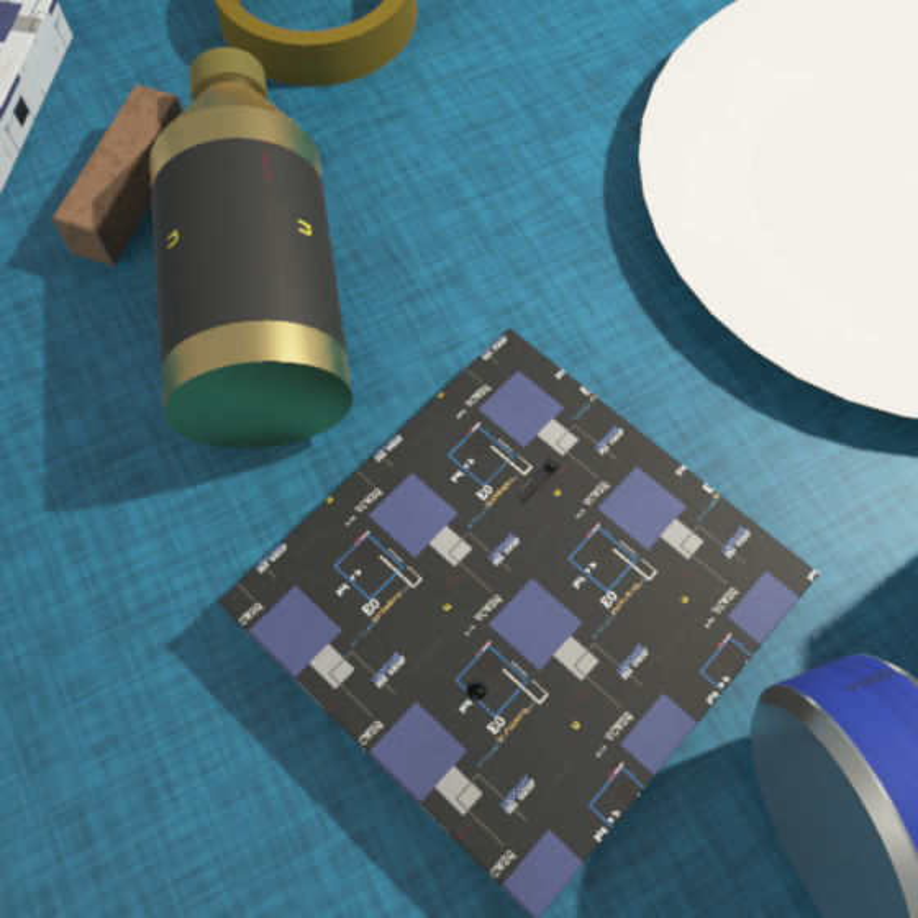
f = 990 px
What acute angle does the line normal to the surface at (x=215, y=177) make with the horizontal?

84°

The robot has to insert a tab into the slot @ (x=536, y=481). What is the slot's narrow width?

0.2 in

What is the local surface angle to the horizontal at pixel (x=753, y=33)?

14°

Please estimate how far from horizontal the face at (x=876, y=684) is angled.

48°

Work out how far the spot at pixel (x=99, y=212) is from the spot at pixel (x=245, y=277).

3.9 in

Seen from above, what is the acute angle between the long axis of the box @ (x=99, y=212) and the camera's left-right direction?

71°

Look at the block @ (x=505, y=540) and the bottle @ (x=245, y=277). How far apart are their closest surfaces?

0.7 in

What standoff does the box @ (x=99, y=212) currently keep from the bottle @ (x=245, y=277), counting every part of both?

0.4 in

